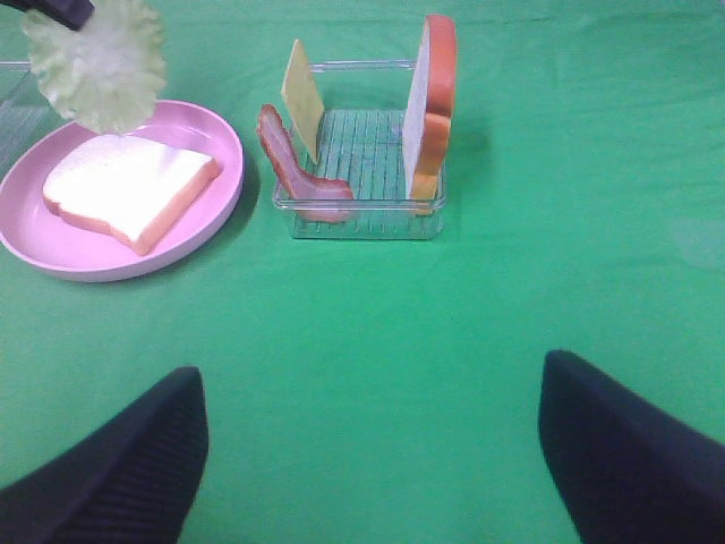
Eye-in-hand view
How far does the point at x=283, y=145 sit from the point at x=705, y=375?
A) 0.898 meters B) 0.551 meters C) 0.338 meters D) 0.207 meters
C
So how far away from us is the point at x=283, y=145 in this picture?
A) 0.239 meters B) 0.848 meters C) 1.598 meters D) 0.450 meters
D
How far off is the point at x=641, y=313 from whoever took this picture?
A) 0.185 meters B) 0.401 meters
B
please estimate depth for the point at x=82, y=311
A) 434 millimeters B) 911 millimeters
A
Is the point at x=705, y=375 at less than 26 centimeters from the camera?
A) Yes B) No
B
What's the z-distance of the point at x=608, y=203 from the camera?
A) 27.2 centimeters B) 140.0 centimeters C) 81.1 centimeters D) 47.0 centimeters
D
